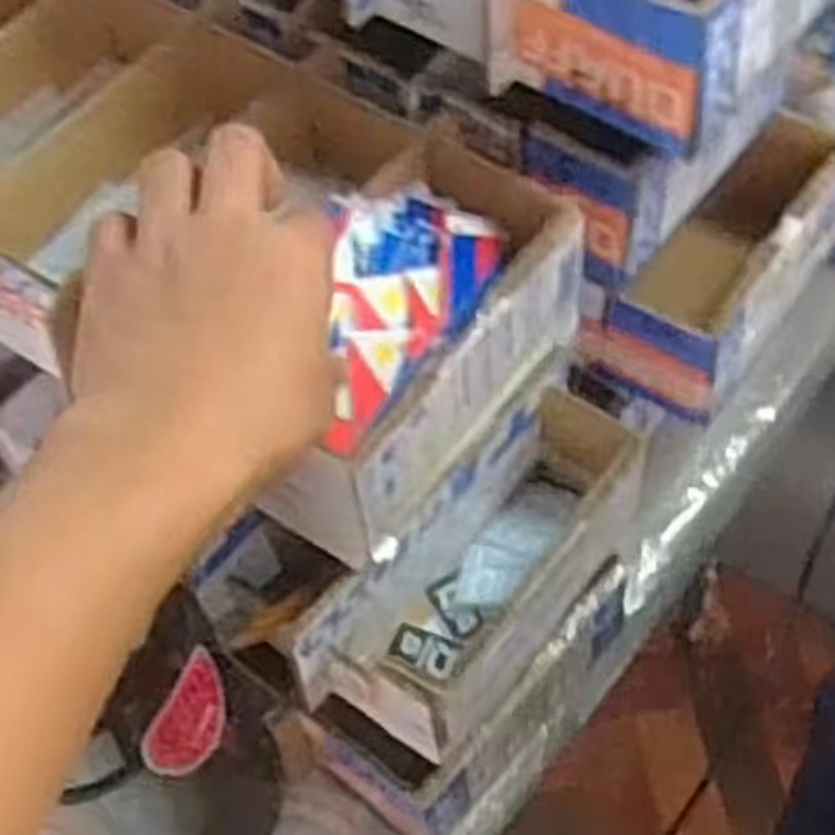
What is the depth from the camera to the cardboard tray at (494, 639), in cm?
55.2
